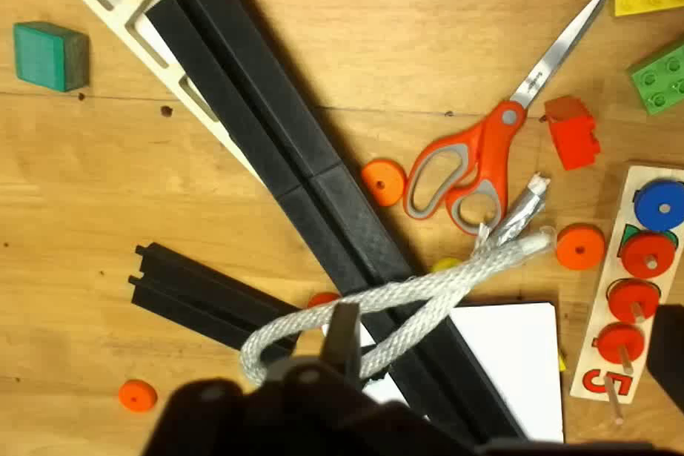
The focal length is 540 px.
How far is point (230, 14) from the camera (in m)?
0.367
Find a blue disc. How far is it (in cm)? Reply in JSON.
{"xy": [661, 202], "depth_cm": 38.7}
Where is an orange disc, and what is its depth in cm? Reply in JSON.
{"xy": [384, 176], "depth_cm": 41.9}
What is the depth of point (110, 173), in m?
0.462
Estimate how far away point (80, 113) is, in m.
0.441
